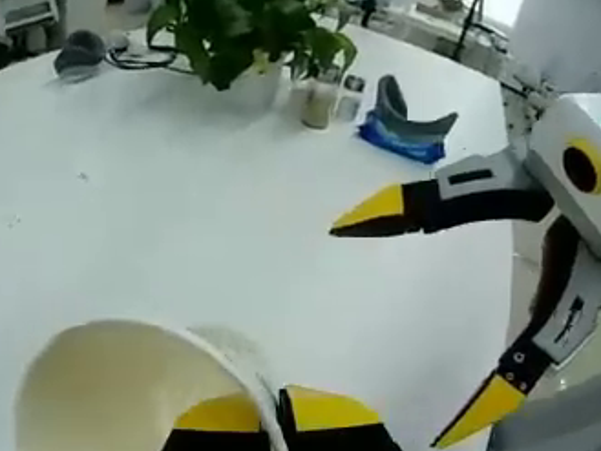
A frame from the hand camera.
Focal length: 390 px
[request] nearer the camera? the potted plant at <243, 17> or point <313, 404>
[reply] point <313, 404>
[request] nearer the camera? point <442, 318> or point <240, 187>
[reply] point <442, 318>
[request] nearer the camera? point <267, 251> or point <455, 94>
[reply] point <267, 251>
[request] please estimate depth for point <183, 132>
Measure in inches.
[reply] 25.2
